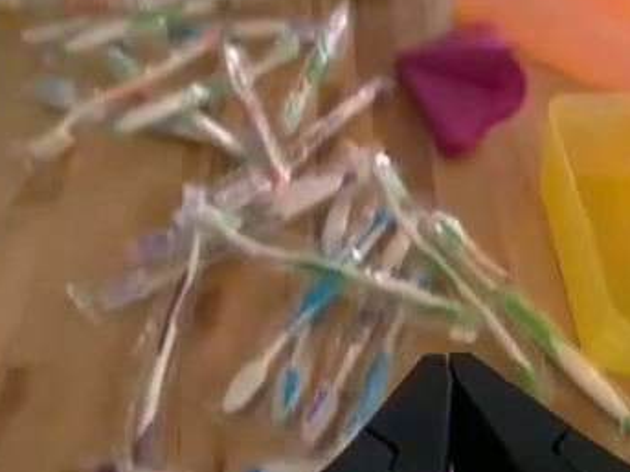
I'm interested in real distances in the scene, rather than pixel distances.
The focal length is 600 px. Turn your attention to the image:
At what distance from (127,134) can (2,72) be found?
143 mm

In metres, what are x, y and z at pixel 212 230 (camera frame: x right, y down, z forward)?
(-0.063, -0.003, 0.386)

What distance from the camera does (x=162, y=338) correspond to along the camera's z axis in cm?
36.5

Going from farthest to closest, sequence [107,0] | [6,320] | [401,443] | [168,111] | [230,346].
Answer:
[107,0]
[168,111]
[6,320]
[230,346]
[401,443]

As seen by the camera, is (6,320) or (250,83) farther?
(250,83)

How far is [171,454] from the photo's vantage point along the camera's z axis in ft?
1.049

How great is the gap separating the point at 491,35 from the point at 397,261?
239 millimetres

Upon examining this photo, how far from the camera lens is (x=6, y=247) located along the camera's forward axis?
1.384 feet

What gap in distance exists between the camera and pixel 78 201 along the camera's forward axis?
44.4 cm

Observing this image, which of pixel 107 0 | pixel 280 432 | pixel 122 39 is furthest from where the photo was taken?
pixel 107 0

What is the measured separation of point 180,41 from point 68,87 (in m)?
0.101

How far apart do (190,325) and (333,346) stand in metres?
0.089

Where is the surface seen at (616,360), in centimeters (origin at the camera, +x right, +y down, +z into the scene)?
(16.8, 7.0, 30.9)

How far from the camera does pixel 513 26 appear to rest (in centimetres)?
51.3

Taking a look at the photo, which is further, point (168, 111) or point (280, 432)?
point (168, 111)

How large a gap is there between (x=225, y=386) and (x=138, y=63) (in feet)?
1.021

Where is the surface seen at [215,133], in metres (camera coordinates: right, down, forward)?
(-0.071, -0.075, 0.457)

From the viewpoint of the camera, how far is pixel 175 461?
0.317 m

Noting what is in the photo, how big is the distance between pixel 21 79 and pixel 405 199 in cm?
33.9

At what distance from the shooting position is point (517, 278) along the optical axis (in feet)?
1.224

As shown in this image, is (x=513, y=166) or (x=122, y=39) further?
(x=122, y=39)

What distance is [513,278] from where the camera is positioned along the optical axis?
37.3 cm

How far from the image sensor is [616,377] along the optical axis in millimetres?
322
